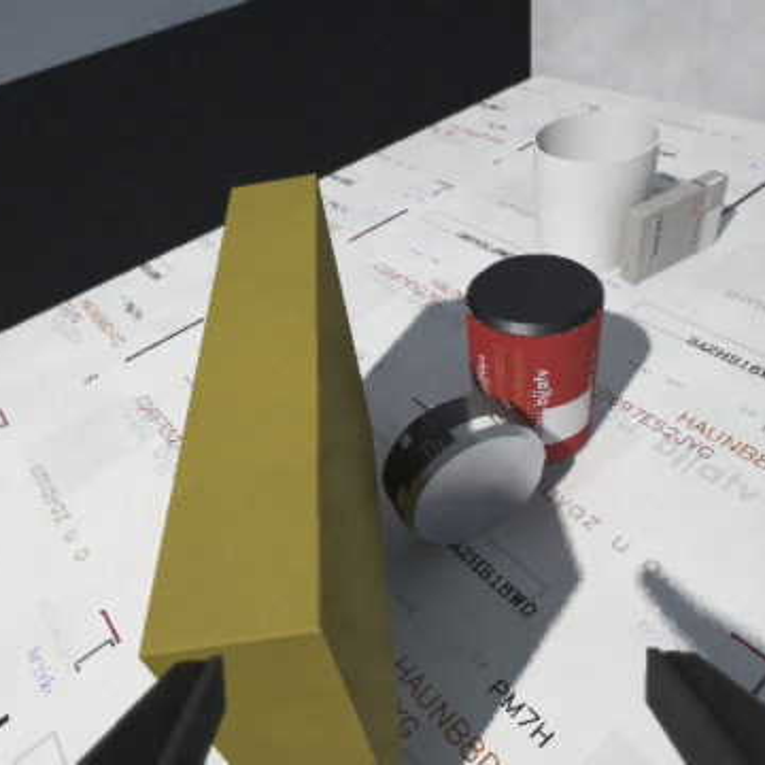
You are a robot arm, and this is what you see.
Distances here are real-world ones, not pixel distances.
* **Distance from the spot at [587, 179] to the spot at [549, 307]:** 19.3 centimetres
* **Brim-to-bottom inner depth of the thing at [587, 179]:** 9.3 centimetres
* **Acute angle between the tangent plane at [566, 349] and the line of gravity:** 0 deg
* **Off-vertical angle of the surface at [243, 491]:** 90 deg
